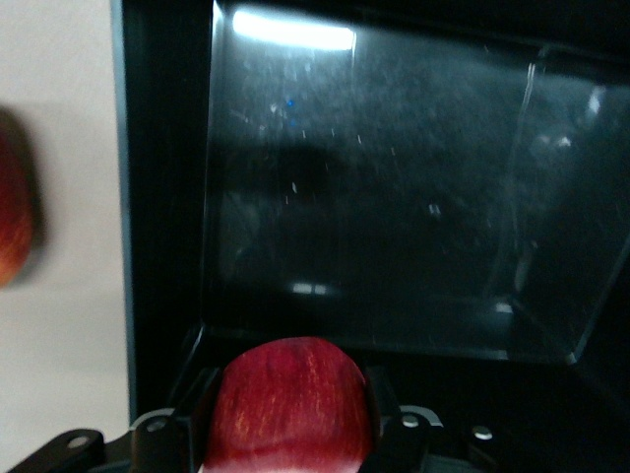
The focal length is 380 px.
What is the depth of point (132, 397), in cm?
18.1
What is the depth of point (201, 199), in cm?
23.8
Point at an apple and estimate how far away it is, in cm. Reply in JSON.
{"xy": [291, 413], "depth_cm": 11.9}
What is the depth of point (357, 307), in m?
0.28
